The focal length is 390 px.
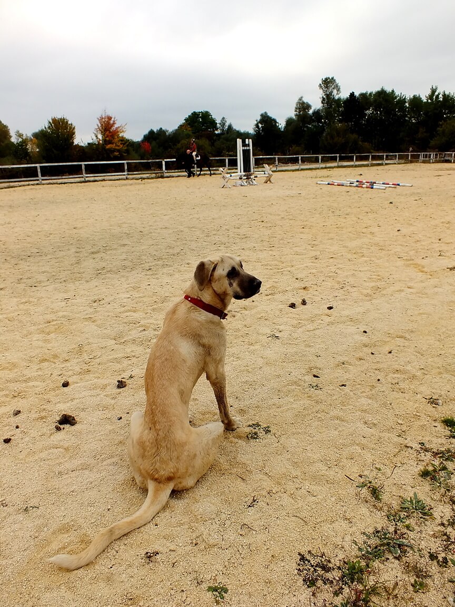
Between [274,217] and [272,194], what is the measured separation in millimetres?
5635

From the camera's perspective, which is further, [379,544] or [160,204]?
[160,204]

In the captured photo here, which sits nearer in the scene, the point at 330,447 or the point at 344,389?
the point at 330,447

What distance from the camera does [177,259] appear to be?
8.35m

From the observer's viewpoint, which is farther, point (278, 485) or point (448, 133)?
point (448, 133)

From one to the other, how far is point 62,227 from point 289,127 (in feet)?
198

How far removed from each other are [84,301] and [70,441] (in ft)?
11.0

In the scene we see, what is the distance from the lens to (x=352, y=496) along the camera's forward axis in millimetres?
2670

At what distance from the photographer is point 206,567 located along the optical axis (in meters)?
2.25

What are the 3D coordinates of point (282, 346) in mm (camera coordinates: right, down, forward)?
(676, 528, 4828)

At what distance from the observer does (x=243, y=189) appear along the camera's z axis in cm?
2019

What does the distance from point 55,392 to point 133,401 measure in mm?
880

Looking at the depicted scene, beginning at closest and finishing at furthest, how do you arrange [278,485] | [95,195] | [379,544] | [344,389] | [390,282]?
[379,544], [278,485], [344,389], [390,282], [95,195]

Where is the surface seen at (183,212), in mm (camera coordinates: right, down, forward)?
(-1553, -3171, 13711)

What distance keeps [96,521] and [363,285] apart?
5284mm

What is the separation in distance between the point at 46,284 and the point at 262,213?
785cm

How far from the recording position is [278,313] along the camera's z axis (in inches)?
225

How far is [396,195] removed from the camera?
1537 cm

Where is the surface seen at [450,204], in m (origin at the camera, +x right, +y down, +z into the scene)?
(7.34, -3.27, 12.93)

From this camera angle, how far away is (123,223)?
12.3 m

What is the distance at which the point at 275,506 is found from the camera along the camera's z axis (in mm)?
2633

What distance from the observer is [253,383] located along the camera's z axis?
4.16 meters

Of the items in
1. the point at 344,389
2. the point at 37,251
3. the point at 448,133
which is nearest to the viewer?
the point at 344,389
